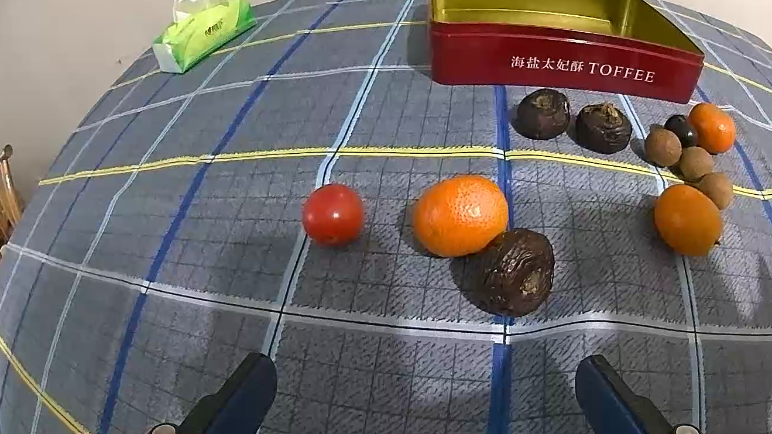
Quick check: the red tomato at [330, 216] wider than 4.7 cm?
no
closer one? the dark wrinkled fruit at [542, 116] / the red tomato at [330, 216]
the red tomato
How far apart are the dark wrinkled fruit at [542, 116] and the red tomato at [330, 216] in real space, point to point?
13.8 cm
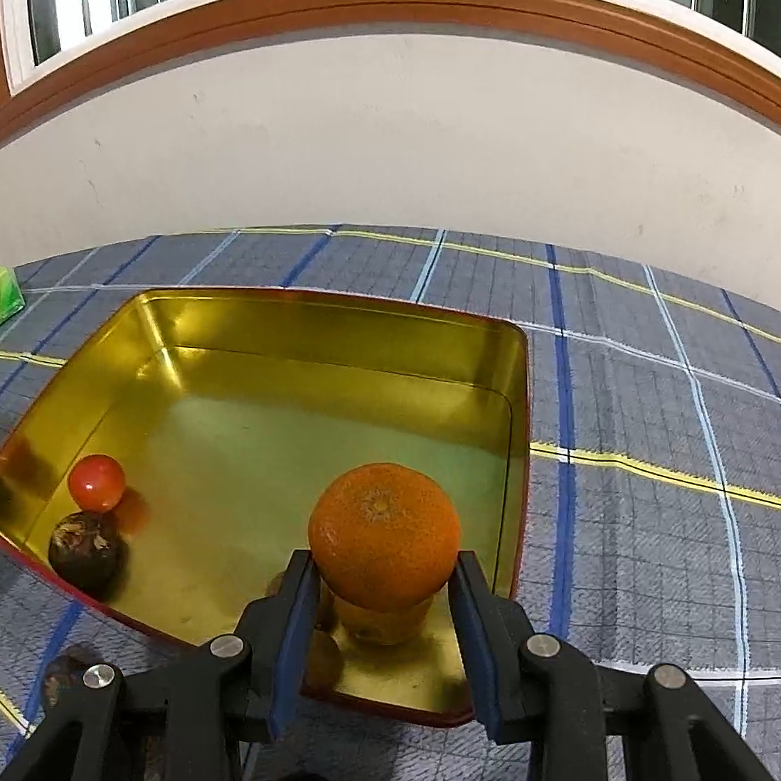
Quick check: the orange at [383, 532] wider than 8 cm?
no
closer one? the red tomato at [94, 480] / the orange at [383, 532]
the orange
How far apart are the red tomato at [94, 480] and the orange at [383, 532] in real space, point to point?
15.3 cm
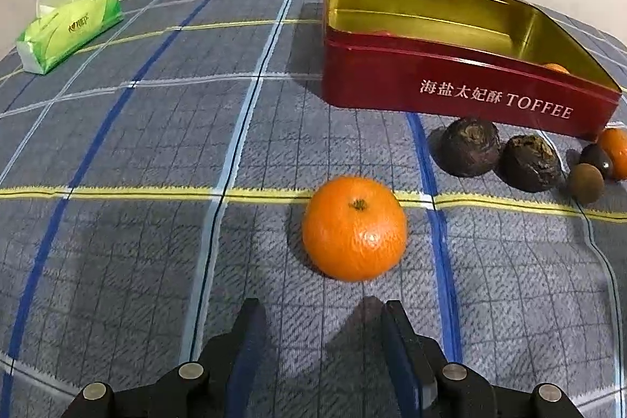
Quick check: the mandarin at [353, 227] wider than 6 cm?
no
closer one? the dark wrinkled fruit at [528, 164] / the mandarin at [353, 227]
the mandarin
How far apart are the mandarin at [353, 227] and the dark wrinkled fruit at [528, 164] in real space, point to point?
11.2 cm
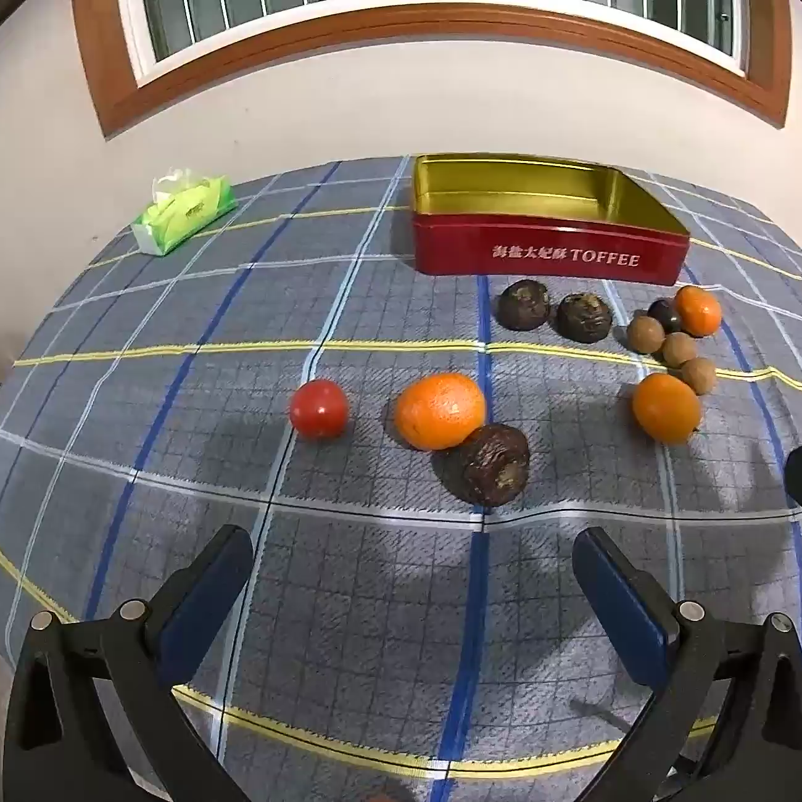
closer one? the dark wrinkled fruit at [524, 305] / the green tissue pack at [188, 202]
the dark wrinkled fruit
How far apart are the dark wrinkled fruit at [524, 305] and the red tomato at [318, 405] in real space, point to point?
13.8 cm
